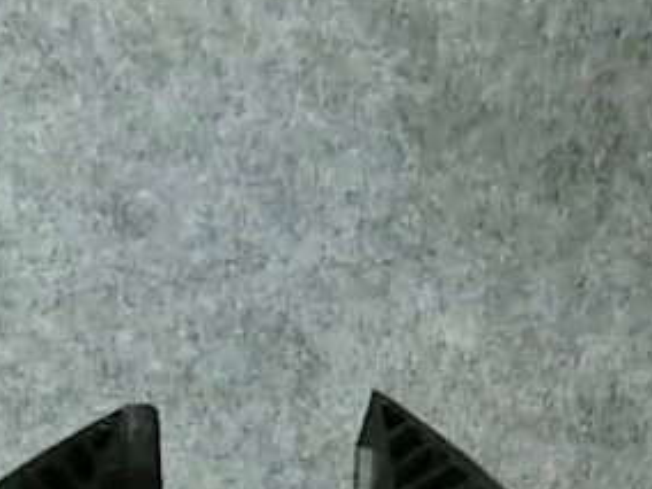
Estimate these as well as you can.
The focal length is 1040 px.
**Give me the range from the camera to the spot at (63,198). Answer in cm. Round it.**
Depth: 23 cm.

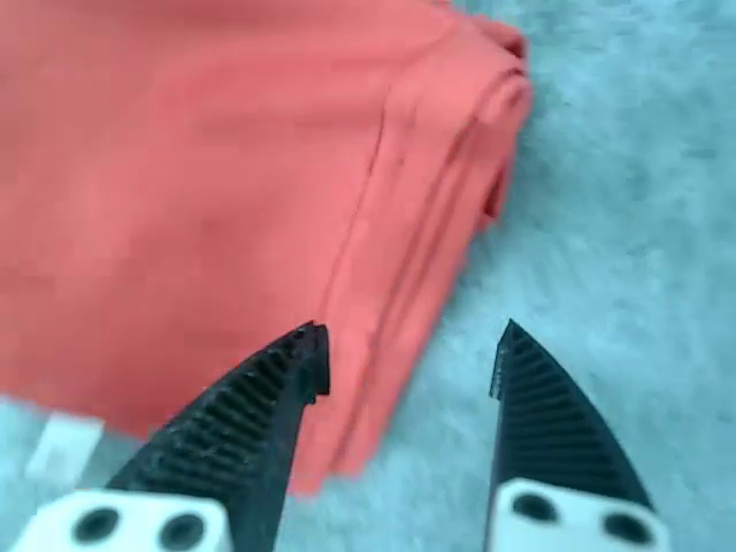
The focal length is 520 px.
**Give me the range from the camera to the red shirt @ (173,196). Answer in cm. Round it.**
Depth: 16 cm.

